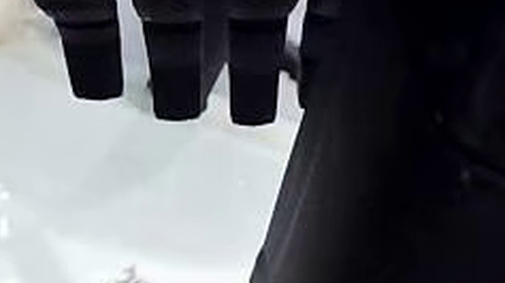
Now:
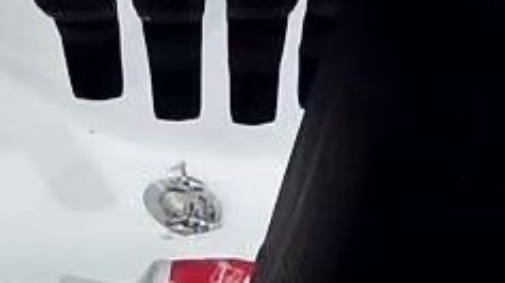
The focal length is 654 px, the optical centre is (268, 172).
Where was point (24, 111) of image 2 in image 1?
[11, 221]
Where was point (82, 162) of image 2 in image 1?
[53, 267]
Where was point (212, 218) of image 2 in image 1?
out of view
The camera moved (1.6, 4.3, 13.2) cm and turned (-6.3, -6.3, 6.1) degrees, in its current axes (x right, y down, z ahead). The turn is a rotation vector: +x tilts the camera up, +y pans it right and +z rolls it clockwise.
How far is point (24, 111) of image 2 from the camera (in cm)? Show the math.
In image 1: (11, 221)
Lens distortion: small
Without the rotation = (11, 221) rotated by (6.3, 6.3, -6.1) degrees = (94, 171)
Parallax in x = 94 - 24 = 70 px
Pixels from centre = 94 - 268 = -174 px
Depth = (focal length * move right - pixels from centre * move ahead) / parallax = (654 * 1.6 - (-174) * 13.2) / 70 = (1046.4 - (-2296.8)) / 70 = 3343.2 / 70 = 47.8 cm
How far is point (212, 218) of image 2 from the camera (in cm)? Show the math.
In image 1: out of view, so can't triangulate
Depth by eye: about 48.7 cm
